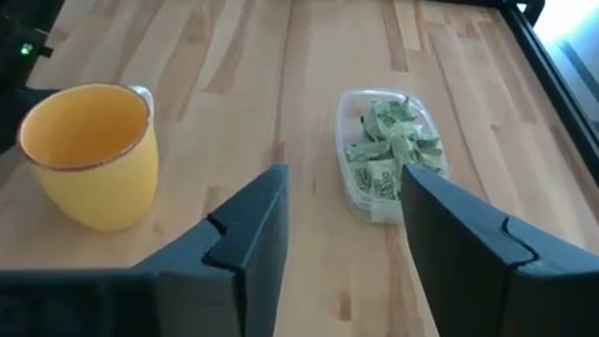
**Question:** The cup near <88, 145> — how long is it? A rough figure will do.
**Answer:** 11cm

